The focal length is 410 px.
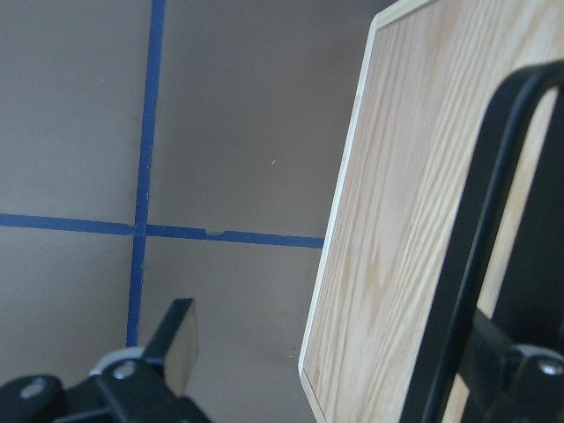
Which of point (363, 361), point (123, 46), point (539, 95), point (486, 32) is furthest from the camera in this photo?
point (123, 46)

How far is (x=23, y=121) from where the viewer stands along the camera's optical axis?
1.033 feet

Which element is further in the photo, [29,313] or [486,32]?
[29,313]

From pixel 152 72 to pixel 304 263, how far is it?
8.23 inches

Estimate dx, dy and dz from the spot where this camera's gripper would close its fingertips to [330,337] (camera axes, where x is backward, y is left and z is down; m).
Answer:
(-0.174, -0.022, 0.065)

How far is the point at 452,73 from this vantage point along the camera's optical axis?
0.221m

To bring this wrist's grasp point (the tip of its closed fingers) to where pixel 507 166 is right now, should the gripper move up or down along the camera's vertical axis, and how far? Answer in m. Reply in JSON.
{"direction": "up", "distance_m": 0.050}

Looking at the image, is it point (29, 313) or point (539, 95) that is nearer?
point (539, 95)

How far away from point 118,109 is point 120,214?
0.085 meters

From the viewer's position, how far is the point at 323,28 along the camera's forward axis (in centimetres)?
34.5

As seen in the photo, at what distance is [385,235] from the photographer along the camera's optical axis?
26.9 cm

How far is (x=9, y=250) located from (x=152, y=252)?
11.1 cm

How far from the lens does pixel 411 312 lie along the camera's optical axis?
22.3cm

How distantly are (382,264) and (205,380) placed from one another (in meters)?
0.225

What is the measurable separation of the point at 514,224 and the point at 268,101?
0.230 meters

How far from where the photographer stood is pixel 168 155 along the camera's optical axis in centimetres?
34.2

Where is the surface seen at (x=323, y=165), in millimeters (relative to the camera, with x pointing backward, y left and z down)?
(-371, -31, -40)

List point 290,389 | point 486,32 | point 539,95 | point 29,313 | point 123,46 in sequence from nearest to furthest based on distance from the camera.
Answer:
point 539,95
point 486,32
point 123,46
point 29,313
point 290,389

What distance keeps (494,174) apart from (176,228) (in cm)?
28.9

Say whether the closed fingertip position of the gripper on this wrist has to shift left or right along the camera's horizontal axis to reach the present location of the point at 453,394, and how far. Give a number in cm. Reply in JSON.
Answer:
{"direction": "right", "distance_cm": 5.1}

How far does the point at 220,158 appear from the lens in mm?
350

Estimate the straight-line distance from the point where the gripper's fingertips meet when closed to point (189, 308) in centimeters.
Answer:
5.1

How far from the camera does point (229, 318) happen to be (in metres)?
0.383

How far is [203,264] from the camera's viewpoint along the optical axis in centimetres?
36.7

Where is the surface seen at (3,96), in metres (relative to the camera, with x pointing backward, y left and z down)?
(-0.309, 0.215, -0.086)

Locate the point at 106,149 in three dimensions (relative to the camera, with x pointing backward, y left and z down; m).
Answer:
(-0.331, 0.147, -0.049)

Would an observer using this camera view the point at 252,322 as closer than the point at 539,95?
No
